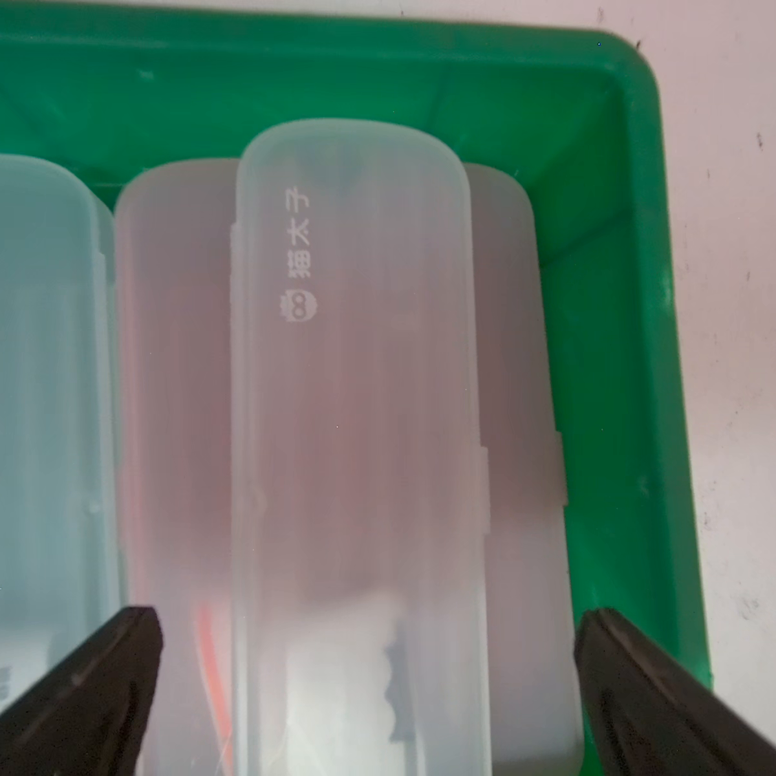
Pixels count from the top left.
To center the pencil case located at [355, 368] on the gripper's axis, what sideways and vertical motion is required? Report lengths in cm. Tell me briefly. Move 1.0 cm left and 3.1 cm up.
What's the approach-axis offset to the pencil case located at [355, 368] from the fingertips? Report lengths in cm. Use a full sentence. Depth-wise, along the approach, the pencil case located at [355, 368] lies in front of the fingers by 6.4 cm.
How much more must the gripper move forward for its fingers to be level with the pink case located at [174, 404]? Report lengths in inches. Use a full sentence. Along where the gripper points, the separation between its tips and the pink case located at [174, 404] is 2.6 in.
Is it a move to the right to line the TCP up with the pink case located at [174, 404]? no
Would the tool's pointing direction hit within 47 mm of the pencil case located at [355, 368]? yes
